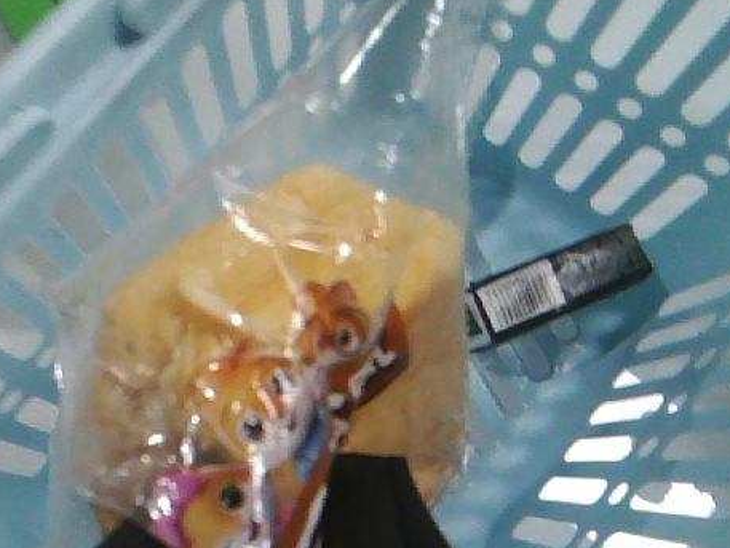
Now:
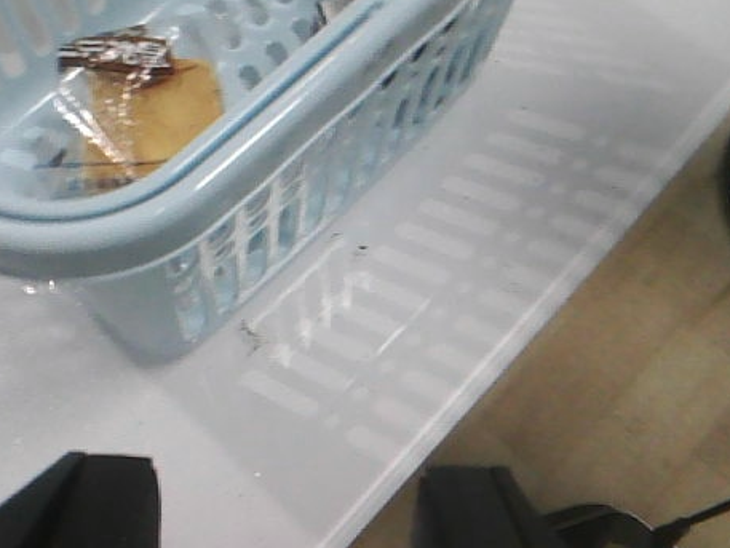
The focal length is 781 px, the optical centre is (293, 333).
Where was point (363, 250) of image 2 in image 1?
hidden
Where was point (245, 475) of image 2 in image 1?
out of view
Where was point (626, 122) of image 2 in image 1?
out of view
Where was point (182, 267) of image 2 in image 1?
out of view
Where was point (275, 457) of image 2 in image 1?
out of view
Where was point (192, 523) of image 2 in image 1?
out of view
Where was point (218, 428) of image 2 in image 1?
out of view
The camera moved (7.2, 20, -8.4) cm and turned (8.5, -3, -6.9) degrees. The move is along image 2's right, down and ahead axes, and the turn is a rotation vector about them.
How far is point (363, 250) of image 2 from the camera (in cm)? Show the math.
Match in image 1: hidden, so can't triangulate
Depth ≈ 40.5 cm
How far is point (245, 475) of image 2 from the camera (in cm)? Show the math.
Match in image 1: out of view, so can't triangulate
Depth ≈ 36.4 cm
